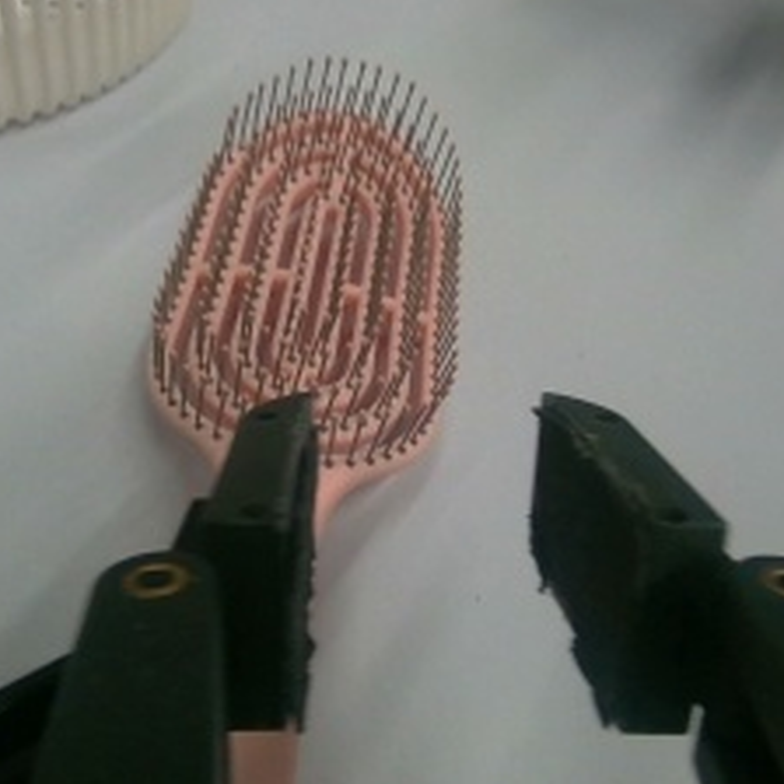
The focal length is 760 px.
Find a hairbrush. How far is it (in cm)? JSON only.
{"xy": [309, 323], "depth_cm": 18.9}
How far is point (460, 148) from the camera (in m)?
0.259
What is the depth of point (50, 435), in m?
0.173
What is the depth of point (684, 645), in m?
0.075
